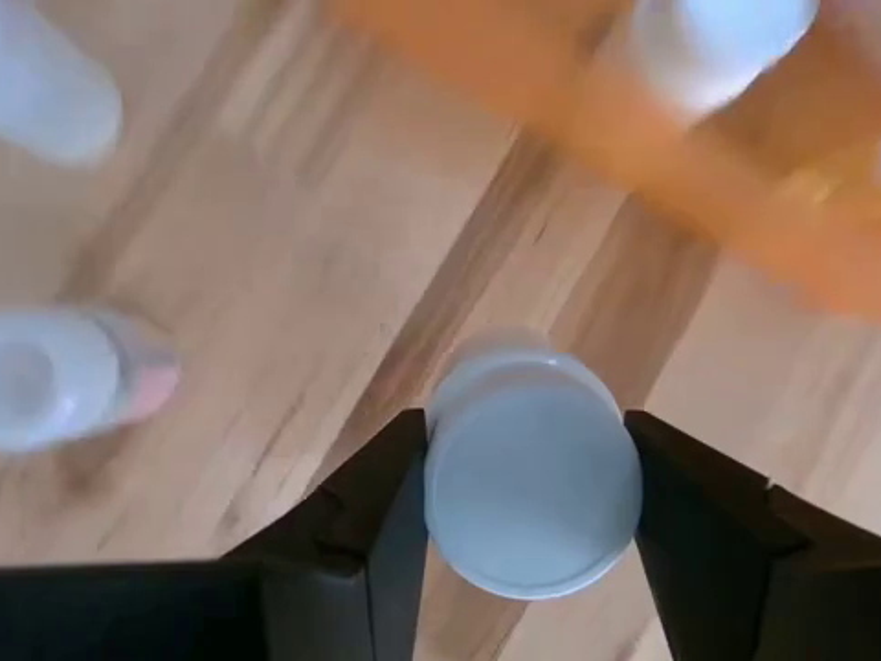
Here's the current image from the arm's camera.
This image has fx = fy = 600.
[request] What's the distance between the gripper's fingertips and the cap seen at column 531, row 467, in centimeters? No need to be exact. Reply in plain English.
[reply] The separation between the fingertips and the cap seen at column 531, row 467 measures 2 centimeters.
